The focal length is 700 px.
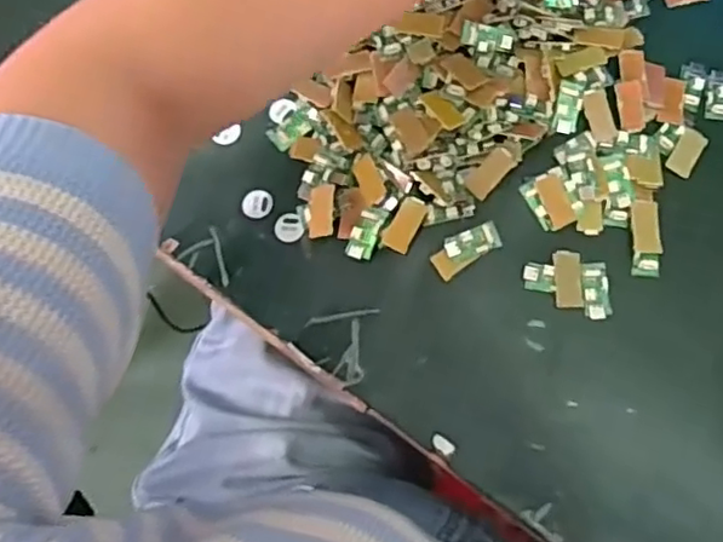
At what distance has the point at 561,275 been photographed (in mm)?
392

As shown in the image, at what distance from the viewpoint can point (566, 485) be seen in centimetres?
37.6

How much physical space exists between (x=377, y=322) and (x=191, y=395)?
0.230 metres

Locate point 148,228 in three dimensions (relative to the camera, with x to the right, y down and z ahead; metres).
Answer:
(-0.078, -0.019, 0.279)

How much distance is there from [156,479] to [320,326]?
227 millimetres

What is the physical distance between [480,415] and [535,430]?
0.031 meters

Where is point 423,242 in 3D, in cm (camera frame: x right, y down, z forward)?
(3.7, -1.8, 40.5)

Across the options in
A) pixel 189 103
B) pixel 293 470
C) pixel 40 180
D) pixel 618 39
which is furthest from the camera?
pixel 293 470

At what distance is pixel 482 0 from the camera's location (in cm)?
42.7

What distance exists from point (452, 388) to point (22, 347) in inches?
9.03

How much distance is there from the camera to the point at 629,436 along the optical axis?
0.376m

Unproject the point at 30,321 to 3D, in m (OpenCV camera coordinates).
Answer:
(-0.092, 0.012, 0.224)

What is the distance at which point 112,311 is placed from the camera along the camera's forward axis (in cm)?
25.6

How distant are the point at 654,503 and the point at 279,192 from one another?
27.0 centimetres

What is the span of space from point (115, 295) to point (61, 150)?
0.053m

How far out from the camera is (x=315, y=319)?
1.345ft

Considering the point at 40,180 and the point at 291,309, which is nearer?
the point at 40,180

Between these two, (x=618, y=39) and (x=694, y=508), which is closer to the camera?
(x=694, y=508)

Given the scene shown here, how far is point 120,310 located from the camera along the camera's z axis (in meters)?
0.260

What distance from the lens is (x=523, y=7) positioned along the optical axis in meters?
0.419

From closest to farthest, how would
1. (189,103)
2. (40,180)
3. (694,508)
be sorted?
(40,180), (189,103), (694,508)

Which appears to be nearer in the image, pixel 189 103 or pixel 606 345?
pixel 189 103

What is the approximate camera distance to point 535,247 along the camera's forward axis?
398 mm
